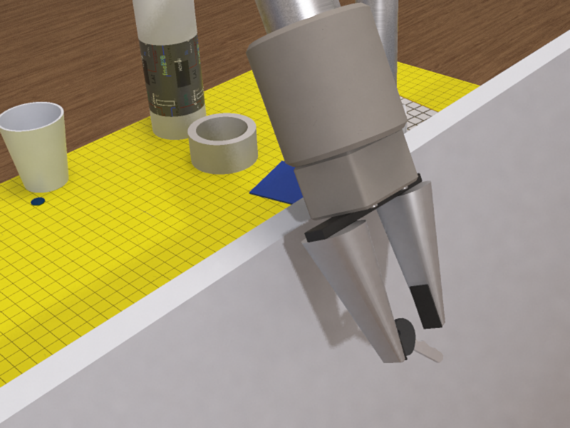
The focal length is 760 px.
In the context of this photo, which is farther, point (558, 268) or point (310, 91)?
point (558, 268)

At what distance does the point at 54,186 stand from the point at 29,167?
0.151ft

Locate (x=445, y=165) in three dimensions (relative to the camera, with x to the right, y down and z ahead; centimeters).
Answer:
(12.4, -3.8, 58.4)

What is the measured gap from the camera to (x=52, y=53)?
3.658m

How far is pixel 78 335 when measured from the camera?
822 millimetres

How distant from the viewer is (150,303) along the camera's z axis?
41.3cm

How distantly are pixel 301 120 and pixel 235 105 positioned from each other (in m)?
0.885

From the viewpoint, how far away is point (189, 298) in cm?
41.5

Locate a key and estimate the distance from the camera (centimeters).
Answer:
(412, 342), 45.2 centimeters

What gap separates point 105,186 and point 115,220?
9.1 cm

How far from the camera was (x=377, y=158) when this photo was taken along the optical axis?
424mm

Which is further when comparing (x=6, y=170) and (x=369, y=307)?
(x=6, y=170)

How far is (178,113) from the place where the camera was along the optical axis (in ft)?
3.813

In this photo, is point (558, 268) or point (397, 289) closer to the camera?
point (397, 289)

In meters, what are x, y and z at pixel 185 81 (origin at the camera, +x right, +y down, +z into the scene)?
(-0.149, -0.198, 1.140)

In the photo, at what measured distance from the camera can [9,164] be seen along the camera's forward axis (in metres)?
2.764

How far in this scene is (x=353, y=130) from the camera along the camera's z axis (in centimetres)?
40.3

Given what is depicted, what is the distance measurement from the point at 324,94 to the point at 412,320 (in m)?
0.299
